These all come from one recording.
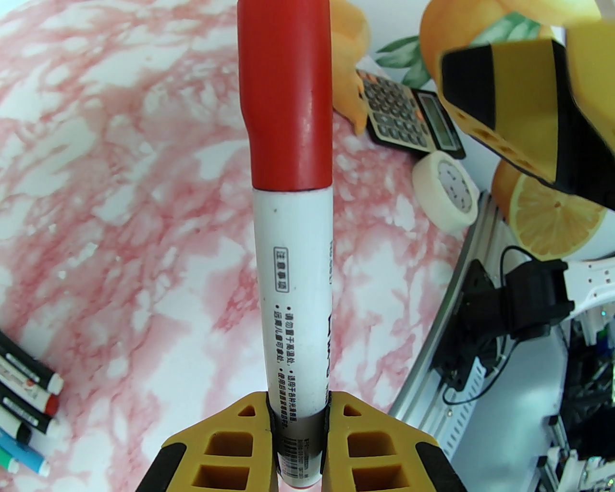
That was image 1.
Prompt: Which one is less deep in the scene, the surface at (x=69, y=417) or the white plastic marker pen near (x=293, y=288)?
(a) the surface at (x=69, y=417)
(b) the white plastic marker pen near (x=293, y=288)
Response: b

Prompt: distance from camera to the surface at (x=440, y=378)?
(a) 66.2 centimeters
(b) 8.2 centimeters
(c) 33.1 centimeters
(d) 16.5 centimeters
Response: c

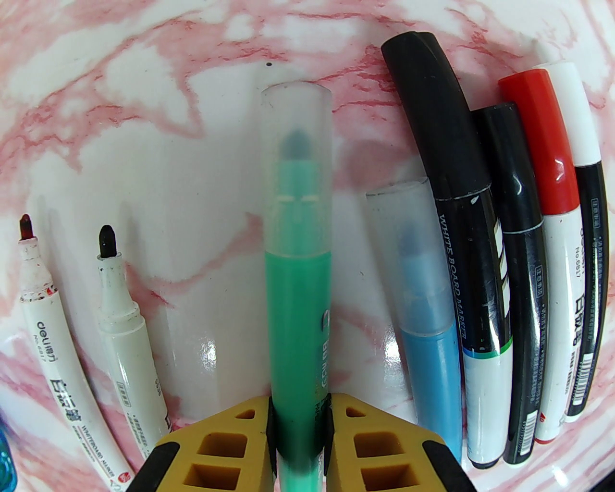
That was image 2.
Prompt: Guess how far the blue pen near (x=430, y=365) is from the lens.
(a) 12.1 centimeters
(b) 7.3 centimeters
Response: b

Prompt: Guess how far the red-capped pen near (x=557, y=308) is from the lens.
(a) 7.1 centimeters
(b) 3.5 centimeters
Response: a

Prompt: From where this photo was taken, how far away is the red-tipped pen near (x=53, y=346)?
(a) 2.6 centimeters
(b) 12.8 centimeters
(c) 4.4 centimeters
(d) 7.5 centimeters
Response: d

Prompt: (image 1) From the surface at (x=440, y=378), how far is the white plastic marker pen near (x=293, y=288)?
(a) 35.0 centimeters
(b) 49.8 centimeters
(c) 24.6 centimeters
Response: a

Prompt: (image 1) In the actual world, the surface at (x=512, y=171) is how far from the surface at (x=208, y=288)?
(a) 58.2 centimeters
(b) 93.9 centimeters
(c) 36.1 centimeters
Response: a

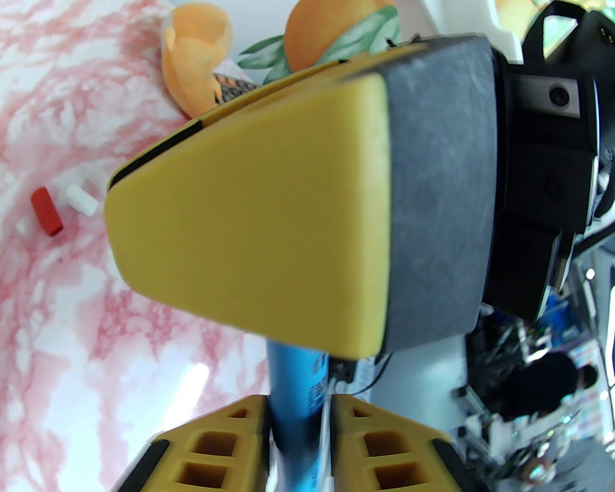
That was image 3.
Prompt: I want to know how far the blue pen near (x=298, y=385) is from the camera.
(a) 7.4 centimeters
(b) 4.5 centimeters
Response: a

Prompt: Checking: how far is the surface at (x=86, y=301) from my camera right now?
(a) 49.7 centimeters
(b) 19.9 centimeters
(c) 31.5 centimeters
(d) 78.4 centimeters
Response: b

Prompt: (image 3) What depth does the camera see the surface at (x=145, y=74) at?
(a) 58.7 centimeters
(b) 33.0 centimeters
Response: b

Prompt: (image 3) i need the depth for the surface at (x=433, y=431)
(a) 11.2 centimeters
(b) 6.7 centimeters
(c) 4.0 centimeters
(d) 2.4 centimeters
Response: b

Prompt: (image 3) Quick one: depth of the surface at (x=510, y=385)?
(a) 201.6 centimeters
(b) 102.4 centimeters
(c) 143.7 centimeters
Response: a

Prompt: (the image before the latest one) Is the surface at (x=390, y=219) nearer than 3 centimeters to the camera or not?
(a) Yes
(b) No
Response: b

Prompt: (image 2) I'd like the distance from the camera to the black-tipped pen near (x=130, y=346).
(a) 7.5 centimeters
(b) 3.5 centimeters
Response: a

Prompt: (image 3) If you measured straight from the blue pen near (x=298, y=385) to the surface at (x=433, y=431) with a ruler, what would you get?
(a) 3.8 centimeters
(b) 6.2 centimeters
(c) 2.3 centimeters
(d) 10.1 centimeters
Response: a

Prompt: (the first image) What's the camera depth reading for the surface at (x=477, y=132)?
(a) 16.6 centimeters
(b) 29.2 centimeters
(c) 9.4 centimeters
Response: c

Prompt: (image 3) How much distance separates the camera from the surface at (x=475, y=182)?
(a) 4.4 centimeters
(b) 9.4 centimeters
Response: a

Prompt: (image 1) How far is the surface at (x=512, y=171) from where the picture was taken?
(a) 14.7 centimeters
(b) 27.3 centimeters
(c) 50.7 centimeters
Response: c

